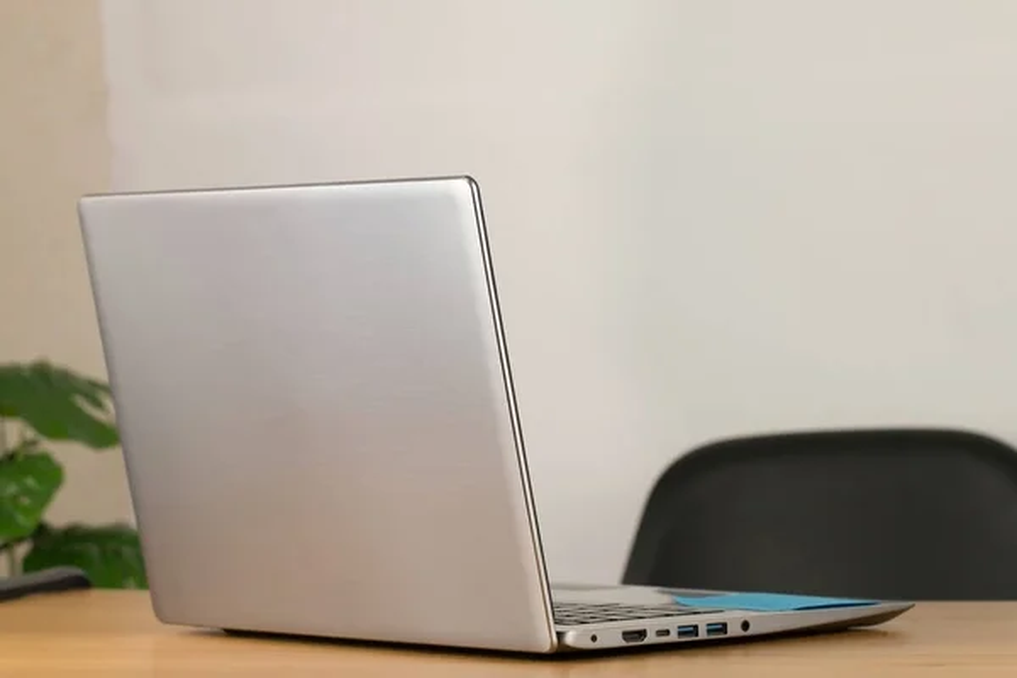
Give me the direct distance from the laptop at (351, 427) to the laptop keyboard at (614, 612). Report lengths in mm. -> 158 millimetres
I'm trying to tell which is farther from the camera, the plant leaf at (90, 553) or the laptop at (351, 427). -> the plant leaf
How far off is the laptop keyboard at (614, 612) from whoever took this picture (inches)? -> 39.5 inches
